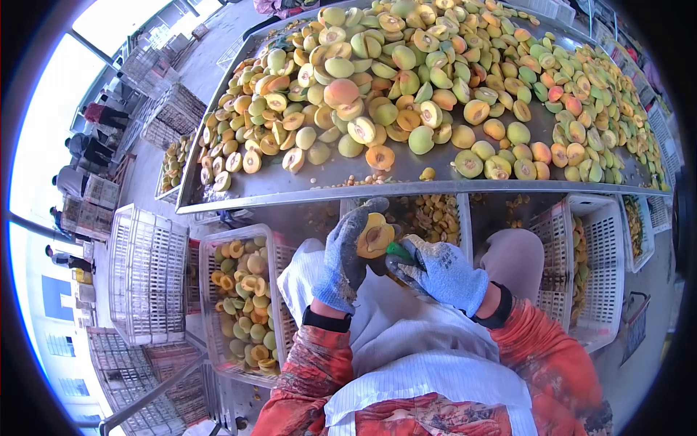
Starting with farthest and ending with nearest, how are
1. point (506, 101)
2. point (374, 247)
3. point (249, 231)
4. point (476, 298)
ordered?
point (249, 231) → point (506, 101) → point (374, 247) → point (476, 298)

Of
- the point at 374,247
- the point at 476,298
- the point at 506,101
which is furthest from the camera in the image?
the point at 506,101

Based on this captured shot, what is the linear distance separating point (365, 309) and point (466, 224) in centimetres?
34.0

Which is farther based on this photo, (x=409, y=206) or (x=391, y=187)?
(x=409, y=206)

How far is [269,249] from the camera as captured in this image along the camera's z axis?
631 millimetres

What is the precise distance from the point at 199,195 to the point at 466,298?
0.806 m

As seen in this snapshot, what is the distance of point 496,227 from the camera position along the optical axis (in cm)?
76.9

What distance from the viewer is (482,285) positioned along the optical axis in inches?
9.02

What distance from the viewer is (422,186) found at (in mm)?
408

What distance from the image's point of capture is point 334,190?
445 mm

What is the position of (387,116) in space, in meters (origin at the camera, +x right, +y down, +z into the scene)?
(0.082, -0.238, 0.451)

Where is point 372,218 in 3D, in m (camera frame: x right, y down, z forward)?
(0.028, -0.007, 0.295)

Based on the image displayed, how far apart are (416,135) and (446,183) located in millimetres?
127

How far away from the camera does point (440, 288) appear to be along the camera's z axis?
243 millimetres

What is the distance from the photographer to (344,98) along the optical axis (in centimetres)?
43.6

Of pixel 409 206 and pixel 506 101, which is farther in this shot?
pixel 409 206

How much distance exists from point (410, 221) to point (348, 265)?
17.82 inches

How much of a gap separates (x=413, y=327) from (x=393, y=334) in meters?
0.039

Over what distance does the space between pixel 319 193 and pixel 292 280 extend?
0.187 m

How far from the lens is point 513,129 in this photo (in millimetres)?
394

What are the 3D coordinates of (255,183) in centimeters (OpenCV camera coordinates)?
(-27.0, -11.2, 58.1)

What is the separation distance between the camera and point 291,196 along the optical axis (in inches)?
18.49

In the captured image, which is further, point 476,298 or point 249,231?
point 249,231
